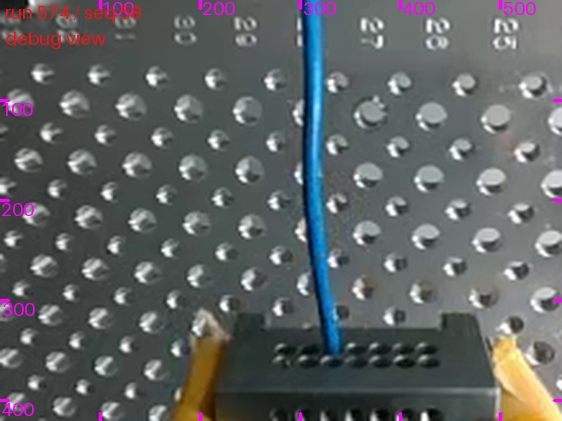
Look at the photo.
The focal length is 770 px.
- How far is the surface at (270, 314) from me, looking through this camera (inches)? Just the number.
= 10.9
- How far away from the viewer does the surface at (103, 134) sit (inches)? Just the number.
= 10.8
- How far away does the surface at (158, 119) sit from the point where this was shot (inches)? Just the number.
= 10.4
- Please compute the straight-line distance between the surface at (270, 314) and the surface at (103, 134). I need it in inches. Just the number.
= 3.3
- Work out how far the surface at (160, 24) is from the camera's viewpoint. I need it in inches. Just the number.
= 10.0
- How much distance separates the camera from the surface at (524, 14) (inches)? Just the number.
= 8.9
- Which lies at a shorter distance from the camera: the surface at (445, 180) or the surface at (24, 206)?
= surface at (445, 180)
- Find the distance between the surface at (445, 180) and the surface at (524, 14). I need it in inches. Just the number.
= 2.2
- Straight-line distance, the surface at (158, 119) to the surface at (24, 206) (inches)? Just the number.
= 2.5
